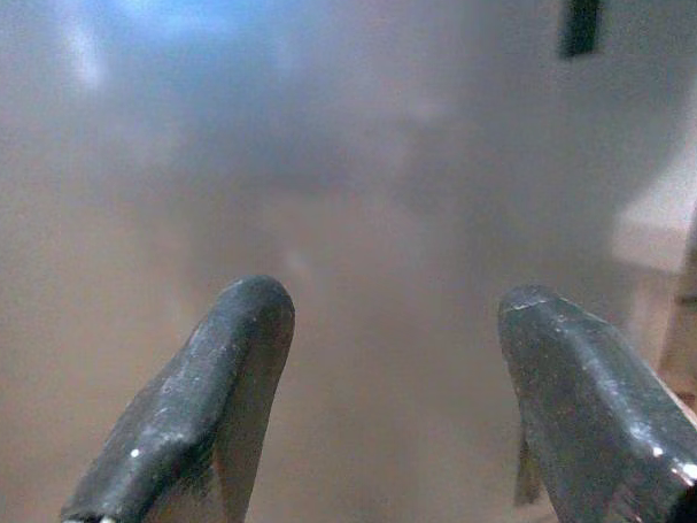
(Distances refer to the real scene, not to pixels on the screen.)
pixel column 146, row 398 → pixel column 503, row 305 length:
0.069 m
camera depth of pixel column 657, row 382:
0.063 m
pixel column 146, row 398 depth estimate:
0.063 m
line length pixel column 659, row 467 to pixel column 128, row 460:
0.062 m
